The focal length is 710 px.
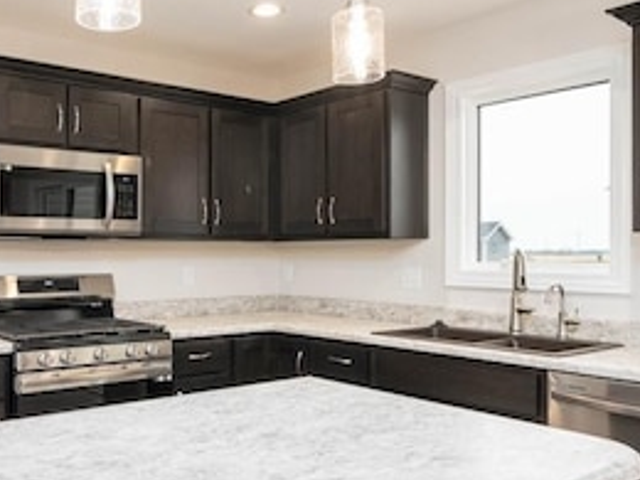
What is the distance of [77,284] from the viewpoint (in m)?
3.69

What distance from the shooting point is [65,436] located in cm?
143

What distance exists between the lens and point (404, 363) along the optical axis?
3265 millimetres

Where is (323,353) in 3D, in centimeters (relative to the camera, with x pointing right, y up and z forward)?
(0, -58, 367)

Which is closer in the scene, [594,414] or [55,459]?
[55,459]

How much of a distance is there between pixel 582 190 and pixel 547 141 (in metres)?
0.29

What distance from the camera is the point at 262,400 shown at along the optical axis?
1873 millimetres

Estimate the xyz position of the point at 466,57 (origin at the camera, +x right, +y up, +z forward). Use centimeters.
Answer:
(70, 91, 392)

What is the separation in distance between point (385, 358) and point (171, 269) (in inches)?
60.7

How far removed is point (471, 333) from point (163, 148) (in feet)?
6.13

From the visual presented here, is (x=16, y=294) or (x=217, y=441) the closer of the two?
(x=217, y=441)

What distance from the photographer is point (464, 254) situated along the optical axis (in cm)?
391

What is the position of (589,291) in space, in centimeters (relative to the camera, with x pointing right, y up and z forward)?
(113, -24, 340)

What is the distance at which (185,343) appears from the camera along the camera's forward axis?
3.52 metres

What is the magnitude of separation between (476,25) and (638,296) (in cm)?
155

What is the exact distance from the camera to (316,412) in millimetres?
1769

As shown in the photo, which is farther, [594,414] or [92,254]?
[92,254]

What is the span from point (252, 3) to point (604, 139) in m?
1.69

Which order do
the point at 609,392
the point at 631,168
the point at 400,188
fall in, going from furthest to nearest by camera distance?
the point at 400,188
the point at 631,168
the point at 609,392

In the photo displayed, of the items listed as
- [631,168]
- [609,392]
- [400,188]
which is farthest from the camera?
[400,188]

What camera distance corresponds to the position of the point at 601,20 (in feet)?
11.3

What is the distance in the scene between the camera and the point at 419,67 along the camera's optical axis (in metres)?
4.12

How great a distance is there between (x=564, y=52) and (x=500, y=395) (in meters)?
1.61
